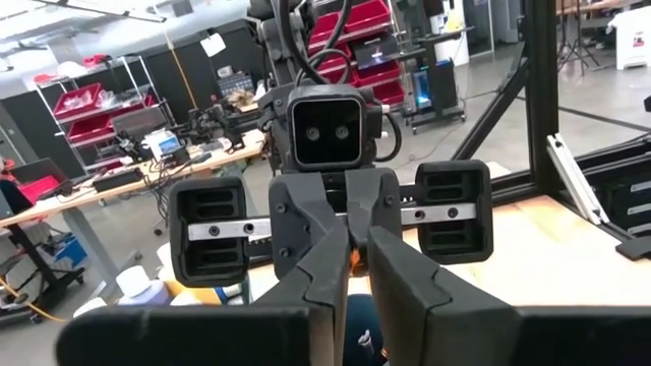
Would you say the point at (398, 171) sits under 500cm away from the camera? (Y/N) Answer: Y
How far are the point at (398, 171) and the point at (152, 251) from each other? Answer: 230cm
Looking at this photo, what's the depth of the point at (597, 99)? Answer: 328cm
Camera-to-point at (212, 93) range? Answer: 438cm
